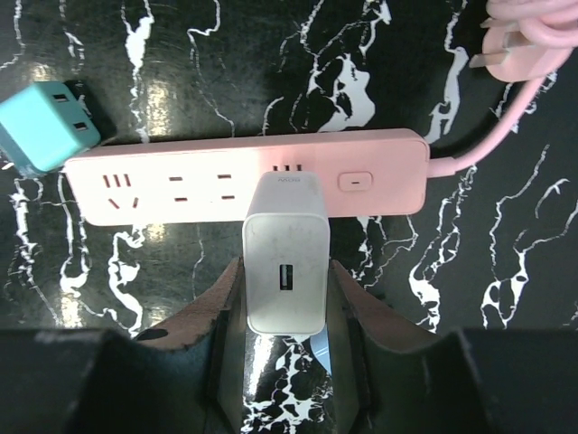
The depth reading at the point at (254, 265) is 0.130 metres.
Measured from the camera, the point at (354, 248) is 0.240 metres away.
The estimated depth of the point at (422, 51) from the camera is 0.190 metres.
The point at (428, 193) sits 0.221 metres from the camera.
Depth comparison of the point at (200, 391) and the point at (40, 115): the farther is the point at (40, 115).
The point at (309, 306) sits 0.136 metres from the camera.
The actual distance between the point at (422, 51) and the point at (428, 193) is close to 0.082 metres.
